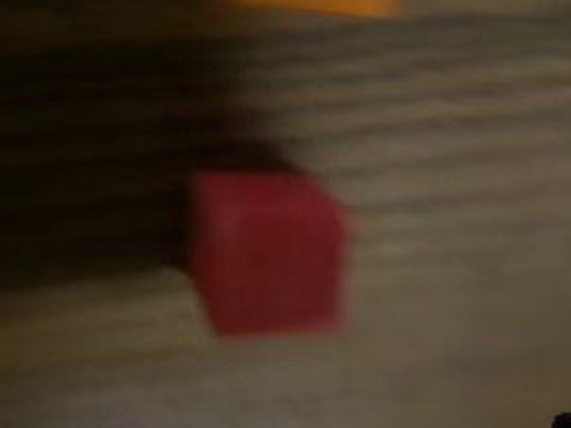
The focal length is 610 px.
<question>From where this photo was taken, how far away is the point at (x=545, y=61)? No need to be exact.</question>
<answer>about 6 in</answer>
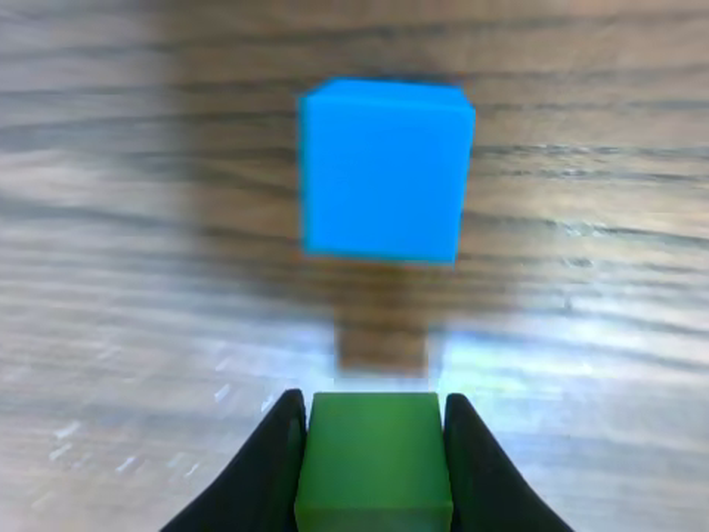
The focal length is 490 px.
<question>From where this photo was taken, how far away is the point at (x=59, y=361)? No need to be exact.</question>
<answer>about 5 in</answer>
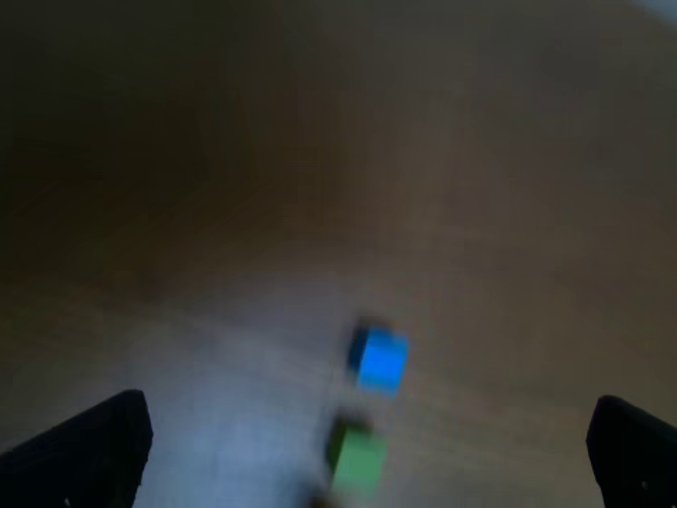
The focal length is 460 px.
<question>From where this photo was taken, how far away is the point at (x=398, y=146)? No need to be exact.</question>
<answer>about 13 in</answer>
